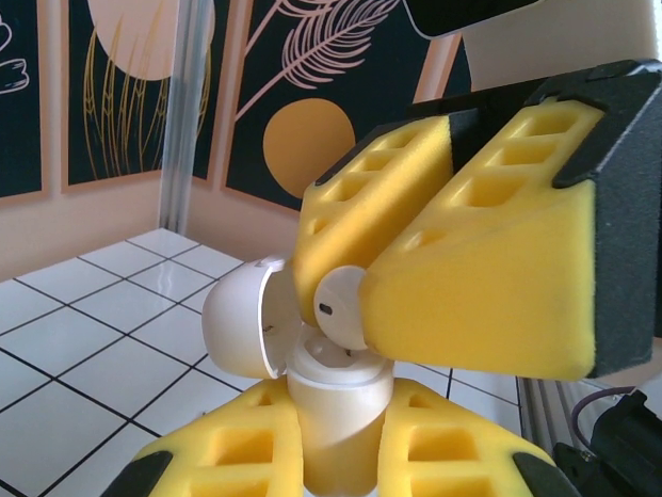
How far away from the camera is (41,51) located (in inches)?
20.70

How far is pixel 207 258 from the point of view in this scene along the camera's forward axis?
0.765 meters

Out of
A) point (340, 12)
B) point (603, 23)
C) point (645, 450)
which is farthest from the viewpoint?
point (340, 12)

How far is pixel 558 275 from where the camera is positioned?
0.064m

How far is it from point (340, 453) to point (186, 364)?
0.474 m

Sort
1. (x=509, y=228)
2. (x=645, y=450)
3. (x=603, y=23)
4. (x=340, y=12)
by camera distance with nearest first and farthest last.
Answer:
(x=509, y=228) < (x=603, y=23) < (x=645, y=450) < (x=340, y=12)

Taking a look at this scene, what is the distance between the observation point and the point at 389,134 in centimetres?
11.7

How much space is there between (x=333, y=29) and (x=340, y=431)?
723mm

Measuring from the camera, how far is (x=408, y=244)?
0.233 feet

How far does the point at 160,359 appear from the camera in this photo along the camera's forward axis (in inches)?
19.69

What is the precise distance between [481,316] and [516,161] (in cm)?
3.3

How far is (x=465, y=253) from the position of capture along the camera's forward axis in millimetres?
64

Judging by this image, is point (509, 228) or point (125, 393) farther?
point (125, 393)

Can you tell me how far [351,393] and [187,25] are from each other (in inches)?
32.29

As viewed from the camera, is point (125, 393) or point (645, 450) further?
point (125, 393)

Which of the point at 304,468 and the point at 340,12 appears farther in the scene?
the point at 340,12

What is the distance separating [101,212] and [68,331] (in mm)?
267

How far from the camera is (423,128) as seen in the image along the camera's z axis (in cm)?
11.1

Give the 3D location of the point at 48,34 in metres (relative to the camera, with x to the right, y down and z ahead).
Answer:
(-0.357, -0.270, 0.528)

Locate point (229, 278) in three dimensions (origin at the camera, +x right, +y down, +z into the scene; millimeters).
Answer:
(-19, 6, 81)

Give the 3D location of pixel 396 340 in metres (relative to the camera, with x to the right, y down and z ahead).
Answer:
(0.011, 0.015, 0.069)

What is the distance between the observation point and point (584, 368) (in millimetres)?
69

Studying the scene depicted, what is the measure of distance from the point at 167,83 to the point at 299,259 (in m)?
0.790
